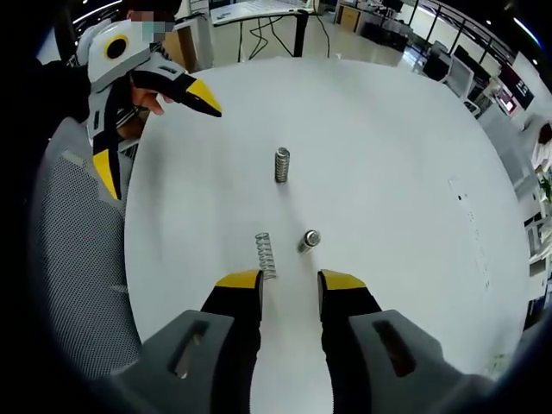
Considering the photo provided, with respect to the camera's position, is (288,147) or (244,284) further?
(288,147)

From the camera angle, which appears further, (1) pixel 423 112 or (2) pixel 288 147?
(1) pixel 423 112

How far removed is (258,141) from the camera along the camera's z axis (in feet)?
0.878

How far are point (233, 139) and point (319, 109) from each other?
170mm

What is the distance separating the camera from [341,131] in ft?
0.954

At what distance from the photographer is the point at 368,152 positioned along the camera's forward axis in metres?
0.274

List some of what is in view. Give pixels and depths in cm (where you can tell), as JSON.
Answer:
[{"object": "mesh chair", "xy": [78, 249]}, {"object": "loose spring", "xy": [266, 255], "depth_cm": 19.4}]

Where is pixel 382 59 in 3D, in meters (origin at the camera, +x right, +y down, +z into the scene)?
(1.437, -2.024, 1.765)

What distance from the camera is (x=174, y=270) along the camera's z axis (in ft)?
0.585

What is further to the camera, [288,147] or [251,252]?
[288,147]

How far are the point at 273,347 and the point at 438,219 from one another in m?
0.307

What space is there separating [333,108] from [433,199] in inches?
10.03

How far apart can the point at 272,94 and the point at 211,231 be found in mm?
287

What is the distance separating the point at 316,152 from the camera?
0.265 metres

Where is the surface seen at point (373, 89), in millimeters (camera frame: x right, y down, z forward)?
(232, -284, 365)

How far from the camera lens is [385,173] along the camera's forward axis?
0.842 ft

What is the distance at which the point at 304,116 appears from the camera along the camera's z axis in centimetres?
30.1

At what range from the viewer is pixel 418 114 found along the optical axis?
13.73 inches
